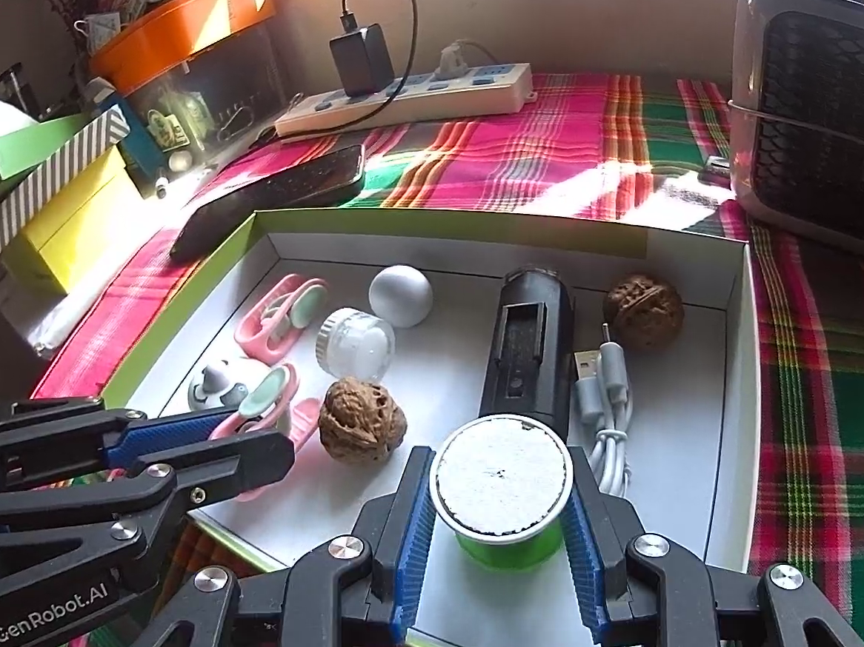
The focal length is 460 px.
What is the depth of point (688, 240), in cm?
15.0
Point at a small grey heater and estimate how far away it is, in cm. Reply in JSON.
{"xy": [844, 115], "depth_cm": 13.2}
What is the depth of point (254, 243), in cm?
22.3
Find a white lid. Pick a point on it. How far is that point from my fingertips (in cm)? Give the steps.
Where the fingertips would meet: pixel (496, 471), depth: about 12.9 cm
White lid: pixel (499, 478), depth: about 10.3 cm
Forward = object depth - fingertip depth = 10.3 - 12.9 = -2.6 cm
Right of the fingertips: about 0.1 cm
Down from the fingertips: about -0.6 cm
Distance = sqrt(forward^2 + right^2 + down^2) = sqrt((-2.6)^2 + 0.1^2 + (-0.6)^2) = 2.7 cm
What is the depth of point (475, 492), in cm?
10.1
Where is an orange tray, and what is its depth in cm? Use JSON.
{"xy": [184, 23], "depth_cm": 31.5}
